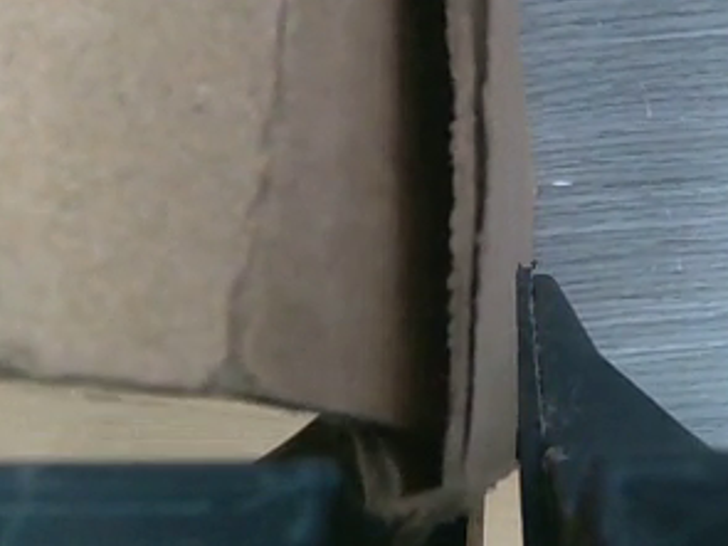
depth diff the point at (726, 97) - the point at (33, 18): 13.2 centimetres
Euclidean distance the point at (554, 339) to the point at (178, 105): 5.4 centimetres
estimated depth of the point at (647, 497): 3.8 centimetres
how much farther the point at (583, 347) is than the point at (178, 105): 3.0 centimetres
less depth (the point at (600, 248) vs the point at (554, 339)): the point at (554, 339)
